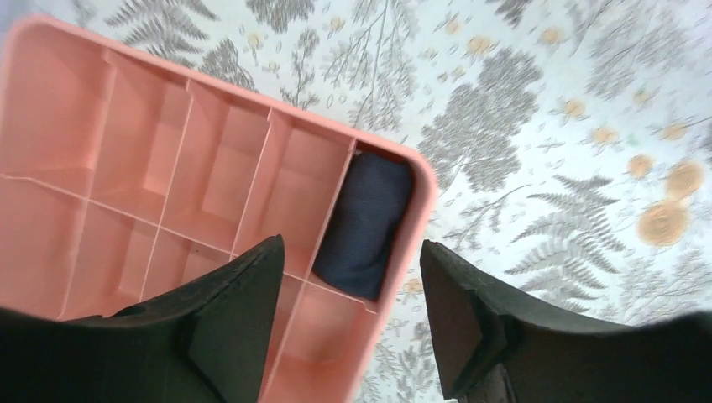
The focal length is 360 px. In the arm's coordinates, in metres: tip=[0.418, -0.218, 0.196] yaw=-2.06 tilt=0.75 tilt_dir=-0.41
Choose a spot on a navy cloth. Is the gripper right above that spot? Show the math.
Navy cloth: at (374, 196)
Where the gripper would land: (365, 210)
Error right in the image ≈ 0.007 m
Error up in the image ≈ 0.010 m
Image right, in the arm's axes = (cos(yaw), sin(yaw)) = (cos(-2.06), sin(-2.06)) = (-0.470, -0.883)
Image up, in the arm's axes = (-sin(yaw), cos(yaw)) = (0.883, -0.470)
Move = error right · image right + error up · image up = 0.007 · (-0.470, -0.883) + 0.010 · (0.883, -0.470) = (0.006, -0.011) m
Goal = tip + move = (0.418, -0.218) + (0.006, -0.011) = (0.424, -0.229) m
Distance to move = √(0.006² + (-0.011)²) = 0.013 m
Lined up (within 0.02 m)? 0.013 < 0.02, so yes
